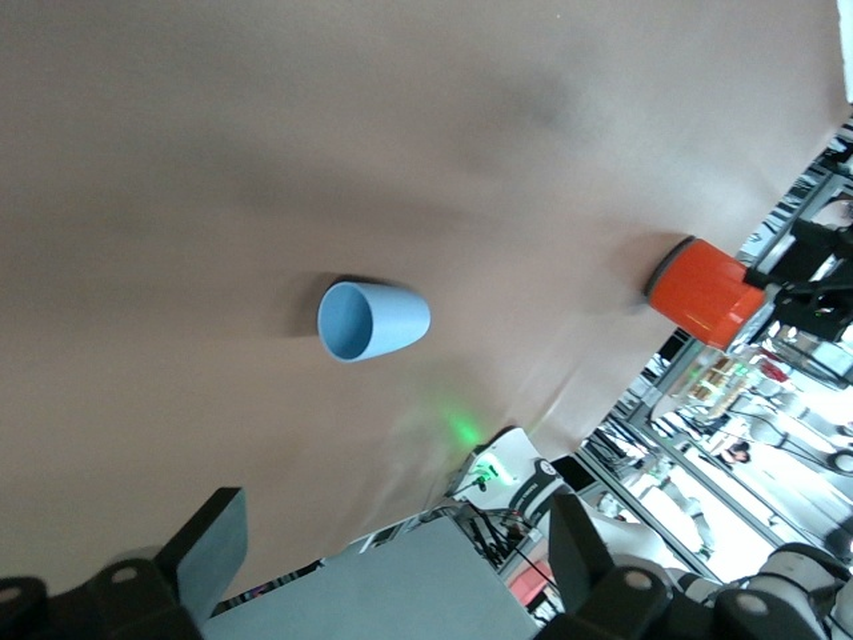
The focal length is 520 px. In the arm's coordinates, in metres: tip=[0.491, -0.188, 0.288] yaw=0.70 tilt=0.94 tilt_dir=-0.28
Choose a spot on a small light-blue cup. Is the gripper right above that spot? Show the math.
Small light-blue cup: pixel (377, 320)
Where the gripper would land: (126, 153)
Offset right in the picture ≈ 0.137 m
Offset up in the picture ≈ -0.205 m
Picture right, in the arm's axes = (cos(yaw), sin(yaw)) = (cos(0.70), sin(0.70)) = (0.765, 0.644)
Picture up, in the arm's axes = (-sin(yaw), cos(yaw)) = (-0.644, 0.765)
Move = offset right × picture right + offset up × picture up = 0.137 × (0.765, 0.644) + (-0.205) × (-0.644, 0.765) = (0.237, -0.069) m
New position = tip + move = (0.491, -0.188) + (0.237, -0.069) = (0.728, -0.257) m
Length of the move = √(0.237² + (-0.069)²) = 0.247 m
Lined up (within 0.02 m)? 0.247 ≥ 0.02, so no
